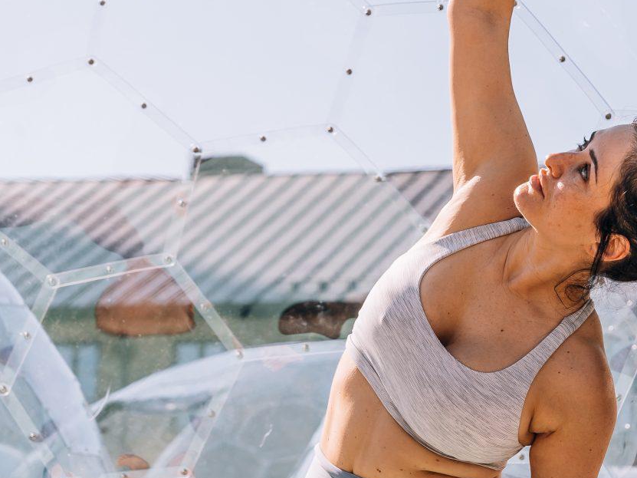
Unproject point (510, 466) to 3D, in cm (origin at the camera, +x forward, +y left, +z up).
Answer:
(386, -62, -73)

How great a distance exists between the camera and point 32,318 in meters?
3.68

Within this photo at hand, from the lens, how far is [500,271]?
8.49 ft

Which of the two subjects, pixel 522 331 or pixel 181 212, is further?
pixel 181 212

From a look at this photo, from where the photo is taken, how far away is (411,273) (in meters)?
2.57

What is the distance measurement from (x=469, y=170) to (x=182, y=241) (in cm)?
132

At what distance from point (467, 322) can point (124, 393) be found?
4.99 feet

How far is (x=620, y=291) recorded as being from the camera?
12.6 ft

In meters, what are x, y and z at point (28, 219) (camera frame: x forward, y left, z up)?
(3.67, 0.87, 0.06)

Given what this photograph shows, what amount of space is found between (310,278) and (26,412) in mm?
945

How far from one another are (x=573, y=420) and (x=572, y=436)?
0.03 metres

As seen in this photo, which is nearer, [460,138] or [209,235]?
[460,138]

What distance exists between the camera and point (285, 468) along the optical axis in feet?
12.6

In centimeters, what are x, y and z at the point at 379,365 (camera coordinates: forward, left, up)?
(254, -13, -27)

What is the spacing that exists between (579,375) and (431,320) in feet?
1.09

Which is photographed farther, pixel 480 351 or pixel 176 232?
pixel 176 232

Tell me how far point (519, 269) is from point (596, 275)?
17 cm

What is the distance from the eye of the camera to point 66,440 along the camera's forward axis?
12.1 ft

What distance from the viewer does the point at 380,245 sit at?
3.84 meters

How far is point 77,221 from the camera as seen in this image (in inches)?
145

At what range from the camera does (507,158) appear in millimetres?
2705
